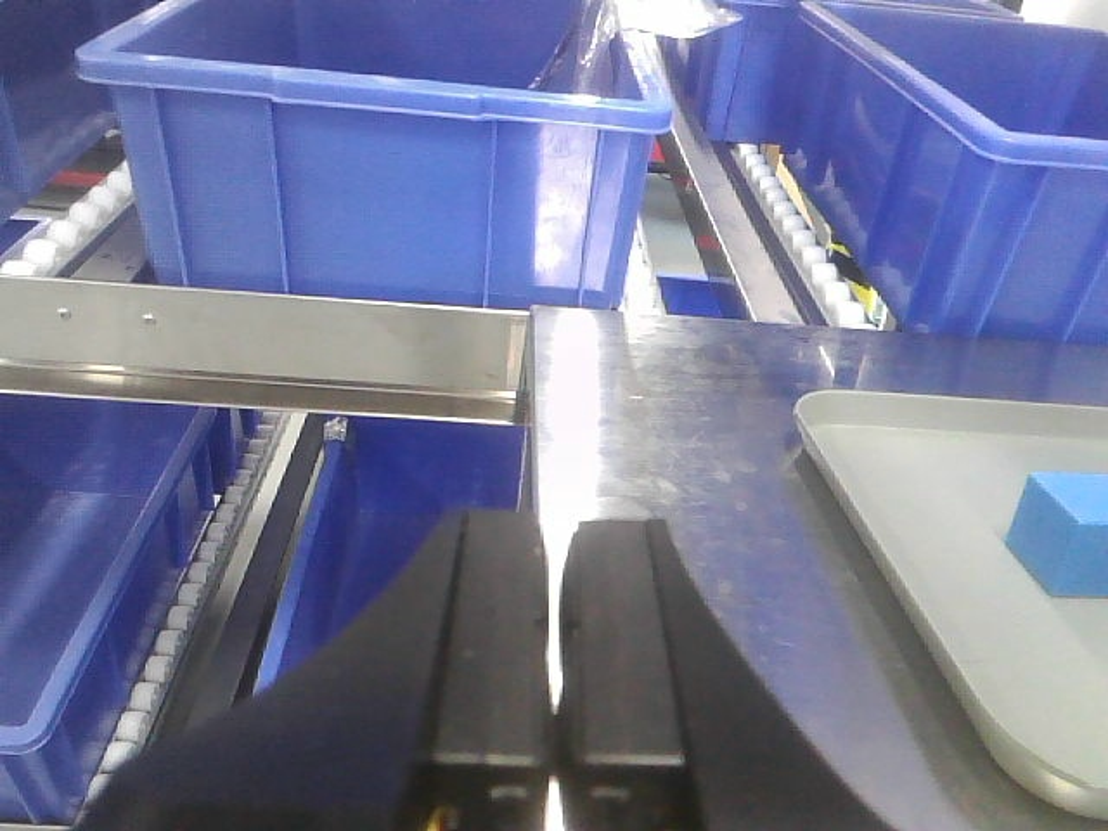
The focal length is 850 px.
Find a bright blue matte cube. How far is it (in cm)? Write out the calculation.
Location: (1060, 523)
Edges: (1056, 473), (1056, 594)
Size in the image = 594 - 473 = 121 px
Actual size ≈ 4.6 cm
Depth = focal length * actual size / size in the image = 850 * 4.6 / 121 = 32.3 cm
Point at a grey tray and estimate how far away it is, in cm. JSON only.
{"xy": [925, 471], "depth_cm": 40.8}
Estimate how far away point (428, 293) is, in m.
0.588
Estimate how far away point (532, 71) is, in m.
0.890
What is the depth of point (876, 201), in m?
0.689
